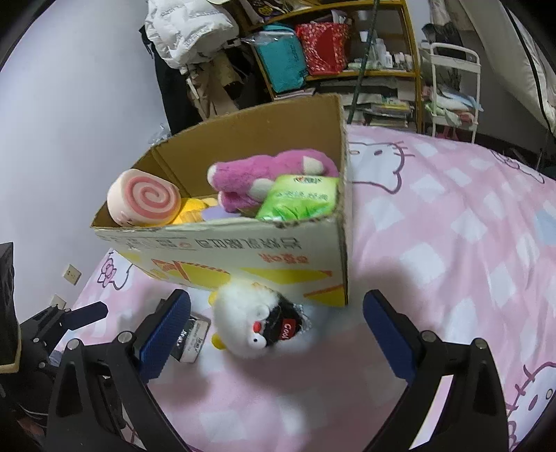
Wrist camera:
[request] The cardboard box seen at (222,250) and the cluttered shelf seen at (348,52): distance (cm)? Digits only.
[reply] 100.1
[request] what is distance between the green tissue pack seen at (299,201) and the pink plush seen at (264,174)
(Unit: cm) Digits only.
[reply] 5.5
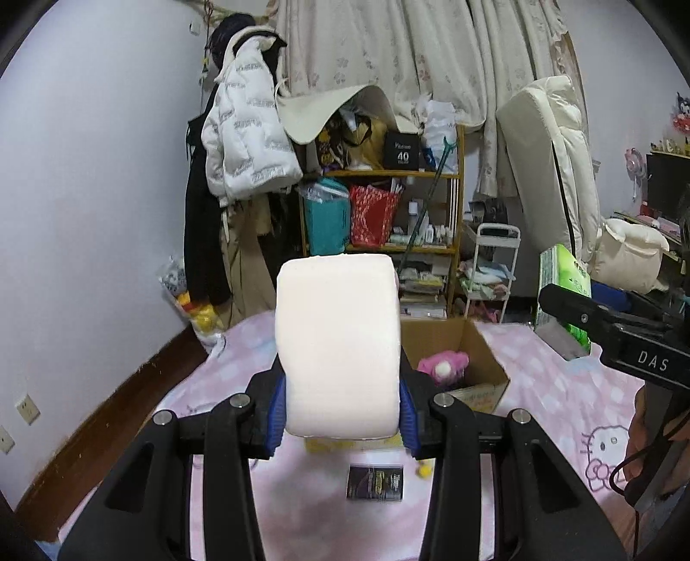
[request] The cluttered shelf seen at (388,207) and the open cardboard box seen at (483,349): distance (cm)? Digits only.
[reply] 84.9
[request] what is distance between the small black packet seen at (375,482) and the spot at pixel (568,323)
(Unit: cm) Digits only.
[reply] 25.5
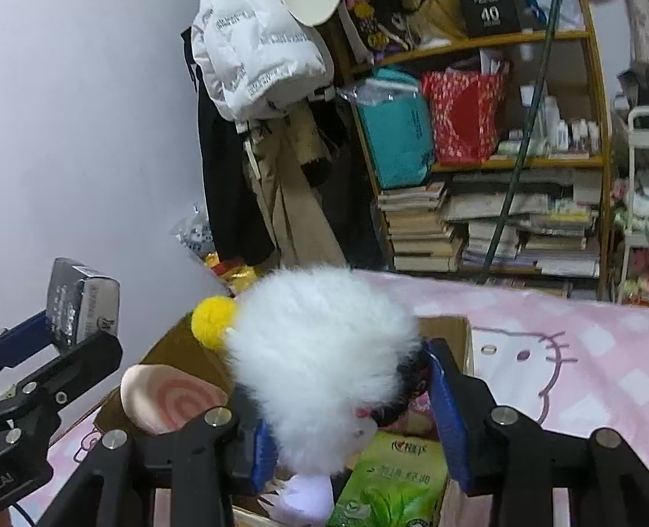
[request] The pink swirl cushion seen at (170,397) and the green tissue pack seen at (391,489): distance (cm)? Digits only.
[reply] 16.0
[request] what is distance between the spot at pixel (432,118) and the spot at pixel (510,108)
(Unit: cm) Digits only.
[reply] 23.4
